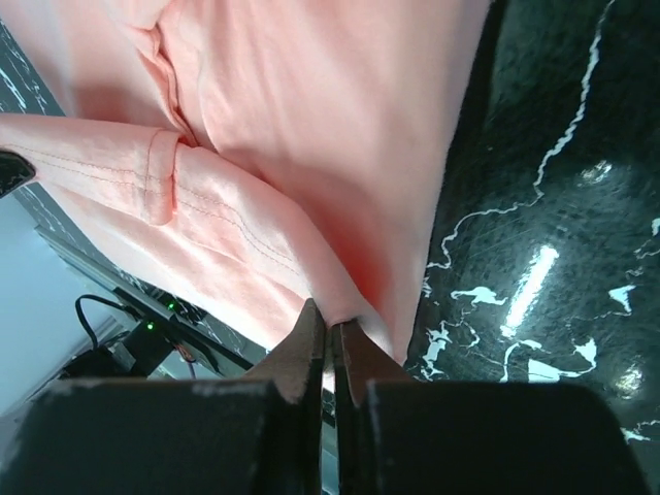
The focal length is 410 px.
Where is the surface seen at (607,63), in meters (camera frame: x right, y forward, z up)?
(0.059, 0.086, 0.041)

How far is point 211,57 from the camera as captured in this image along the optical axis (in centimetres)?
13.7

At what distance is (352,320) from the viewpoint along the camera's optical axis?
116mm

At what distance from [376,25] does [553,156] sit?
0.057m

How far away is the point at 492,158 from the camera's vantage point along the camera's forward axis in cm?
11.7

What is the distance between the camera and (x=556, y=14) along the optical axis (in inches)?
3.36

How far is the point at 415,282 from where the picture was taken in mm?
168

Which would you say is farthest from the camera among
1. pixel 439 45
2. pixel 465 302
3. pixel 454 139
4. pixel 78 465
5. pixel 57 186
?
pixel 57 186

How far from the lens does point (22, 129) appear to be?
0.192 meters

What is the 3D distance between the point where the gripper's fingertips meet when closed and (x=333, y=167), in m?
0.050

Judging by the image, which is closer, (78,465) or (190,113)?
(78,465)

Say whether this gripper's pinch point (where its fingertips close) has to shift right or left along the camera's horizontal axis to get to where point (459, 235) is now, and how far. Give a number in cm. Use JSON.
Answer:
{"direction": "right", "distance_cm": 4.7}

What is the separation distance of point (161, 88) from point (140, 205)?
0.187 ft

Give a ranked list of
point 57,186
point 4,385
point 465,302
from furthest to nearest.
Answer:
point 4,385, point 57,186, point 465,302

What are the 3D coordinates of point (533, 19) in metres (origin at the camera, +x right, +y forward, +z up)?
(0.044, 0.088, 0.051)

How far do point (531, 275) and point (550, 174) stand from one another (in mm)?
42

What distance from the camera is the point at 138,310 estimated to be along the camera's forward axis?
0.587 metres

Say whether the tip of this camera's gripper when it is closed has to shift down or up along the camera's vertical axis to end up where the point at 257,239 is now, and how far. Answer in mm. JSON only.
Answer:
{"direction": "up", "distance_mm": 24}

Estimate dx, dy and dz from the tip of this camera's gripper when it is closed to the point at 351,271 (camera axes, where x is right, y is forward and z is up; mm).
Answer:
(9, 24, 11)

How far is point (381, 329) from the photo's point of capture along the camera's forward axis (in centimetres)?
13.5

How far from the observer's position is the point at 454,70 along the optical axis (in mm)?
103

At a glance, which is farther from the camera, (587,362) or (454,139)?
(587,362)

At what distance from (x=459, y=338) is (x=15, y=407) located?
93.2 centimetres

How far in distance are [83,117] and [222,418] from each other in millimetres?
236

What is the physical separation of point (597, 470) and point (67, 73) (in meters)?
0.245

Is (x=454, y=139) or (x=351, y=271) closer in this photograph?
(x=454, y=139)

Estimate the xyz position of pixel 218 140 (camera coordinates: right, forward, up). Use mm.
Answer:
(-48, 165, 46)
